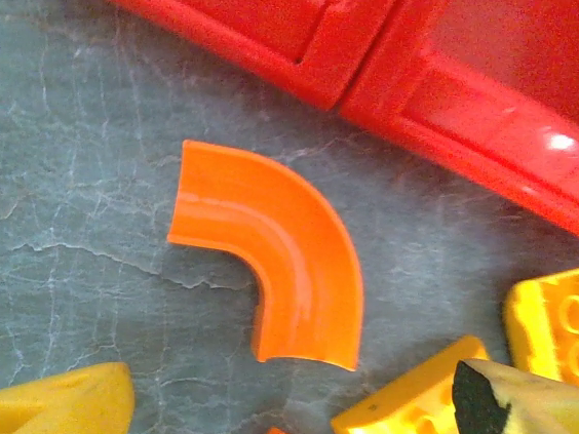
in this photo, which way does the curved orange brick at (269, 259) have to slide to end up at the red tray at (401, 72): right or left?
=> Right
Looking from the curved orange brick at (269, 259) in the image, is the red tray at (401, 72) up or down?
=> Up
